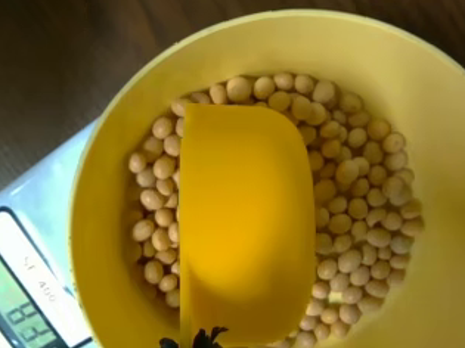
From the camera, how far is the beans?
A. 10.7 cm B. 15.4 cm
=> B
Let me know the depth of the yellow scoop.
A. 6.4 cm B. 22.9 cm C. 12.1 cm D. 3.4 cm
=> C
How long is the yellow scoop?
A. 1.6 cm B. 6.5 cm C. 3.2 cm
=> B
